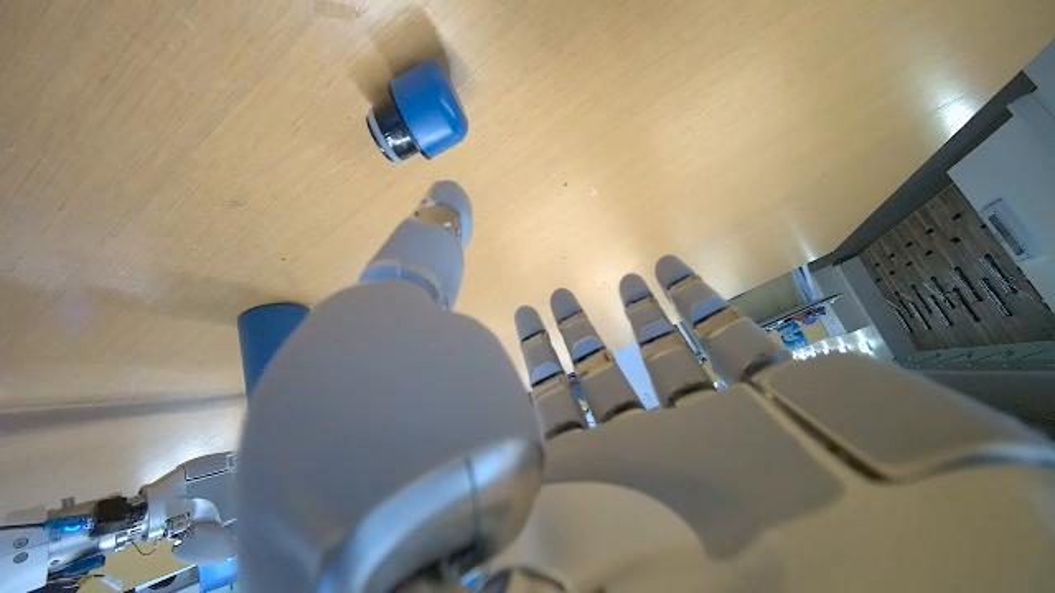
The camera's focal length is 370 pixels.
the cap at x=414, y=114 width: 2 inches
